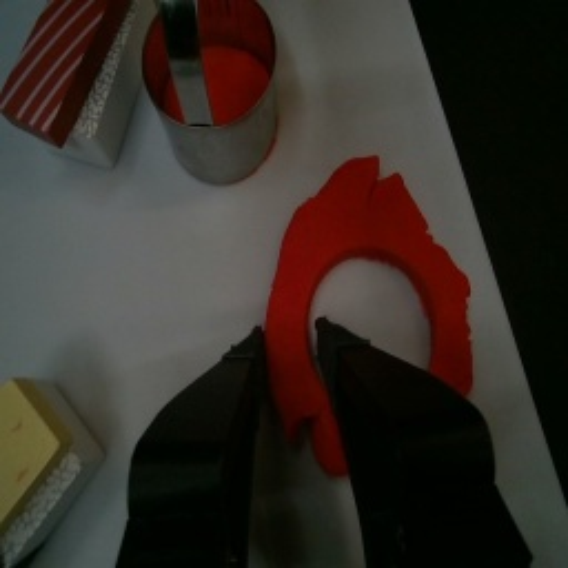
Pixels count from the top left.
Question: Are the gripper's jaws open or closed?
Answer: Slightly open

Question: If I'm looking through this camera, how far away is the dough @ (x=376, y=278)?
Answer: 16.2 cm

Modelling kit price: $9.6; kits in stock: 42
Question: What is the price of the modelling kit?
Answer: $9.6

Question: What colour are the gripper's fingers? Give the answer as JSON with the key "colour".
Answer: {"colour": "black"}

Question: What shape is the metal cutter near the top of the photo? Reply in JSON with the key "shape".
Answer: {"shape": "cylinder"}

